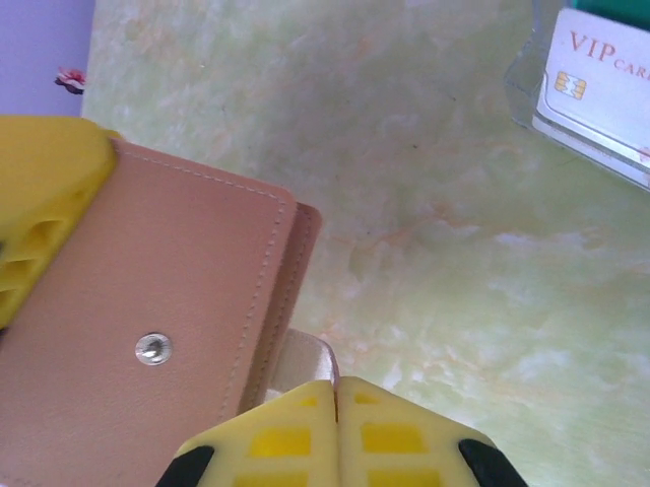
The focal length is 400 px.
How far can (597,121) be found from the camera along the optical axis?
14.9cm

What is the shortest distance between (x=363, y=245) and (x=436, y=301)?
5.4 centimetres

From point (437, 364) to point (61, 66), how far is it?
2.158ft

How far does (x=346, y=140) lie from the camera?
244 millimetres

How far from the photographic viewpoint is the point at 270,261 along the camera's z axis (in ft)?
0.362

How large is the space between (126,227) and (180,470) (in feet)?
0.238

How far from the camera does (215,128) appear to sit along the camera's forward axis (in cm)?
32.9

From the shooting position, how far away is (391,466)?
0.191 feet

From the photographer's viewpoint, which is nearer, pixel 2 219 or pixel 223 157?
pixel 2 219

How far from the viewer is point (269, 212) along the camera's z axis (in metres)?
0.110

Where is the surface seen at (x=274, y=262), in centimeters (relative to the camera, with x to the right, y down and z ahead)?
(-1.5, 0.5, 11.0)

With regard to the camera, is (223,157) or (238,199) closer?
(238,199)

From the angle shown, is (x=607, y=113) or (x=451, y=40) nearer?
(x=607, y=113)

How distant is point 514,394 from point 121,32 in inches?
21.35

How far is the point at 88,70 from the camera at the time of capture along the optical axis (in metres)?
0.515

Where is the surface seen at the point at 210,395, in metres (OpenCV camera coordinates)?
(-0.033, 0.042, 0.110)

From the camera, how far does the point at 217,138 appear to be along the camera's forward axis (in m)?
0.326
